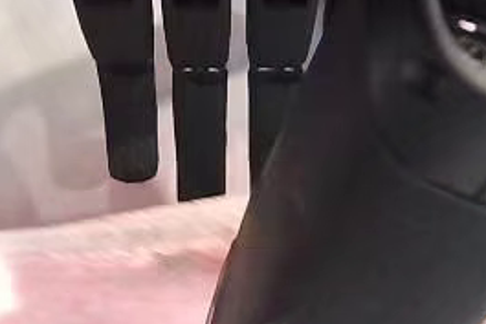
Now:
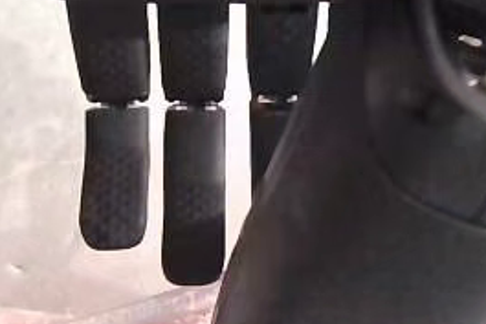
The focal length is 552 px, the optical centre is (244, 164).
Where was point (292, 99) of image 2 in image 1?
moved
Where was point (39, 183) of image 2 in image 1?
moved
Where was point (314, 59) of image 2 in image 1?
moved
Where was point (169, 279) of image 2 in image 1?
moved
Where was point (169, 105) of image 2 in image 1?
moved
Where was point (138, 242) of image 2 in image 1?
moved
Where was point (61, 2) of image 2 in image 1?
moved
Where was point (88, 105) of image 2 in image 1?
moved
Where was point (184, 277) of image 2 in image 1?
on the gripper
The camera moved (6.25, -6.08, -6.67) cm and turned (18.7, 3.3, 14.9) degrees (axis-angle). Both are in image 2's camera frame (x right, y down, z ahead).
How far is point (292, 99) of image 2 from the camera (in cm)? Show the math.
Same point in image 1: it moved, so can't triangulate
Estimated depth ≈ 13.8 cm
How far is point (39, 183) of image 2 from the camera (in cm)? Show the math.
Same point in image 1: it moved, so can't triangulate
Estimated depth ≈ 5.4 cm
